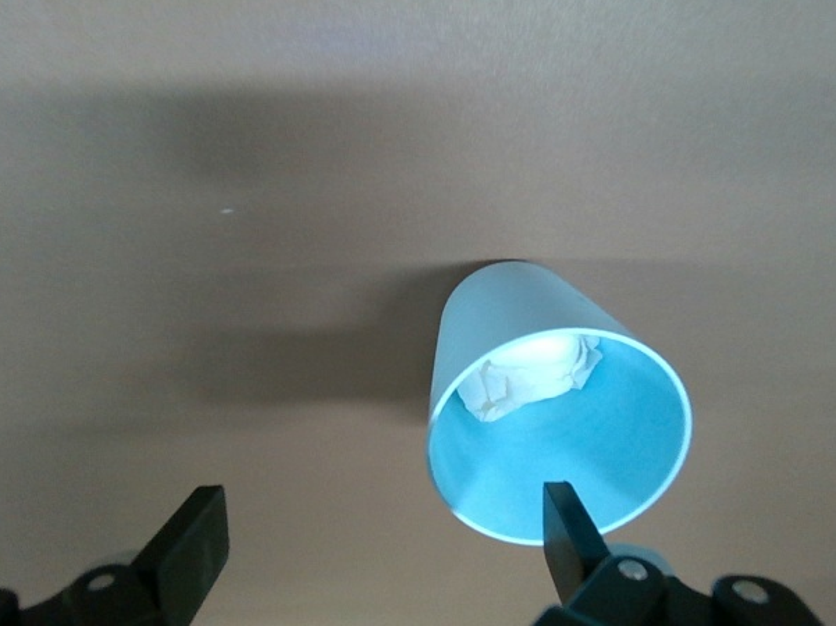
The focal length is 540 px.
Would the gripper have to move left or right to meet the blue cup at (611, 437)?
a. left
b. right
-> b
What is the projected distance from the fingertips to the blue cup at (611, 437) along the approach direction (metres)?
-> 0.016 m
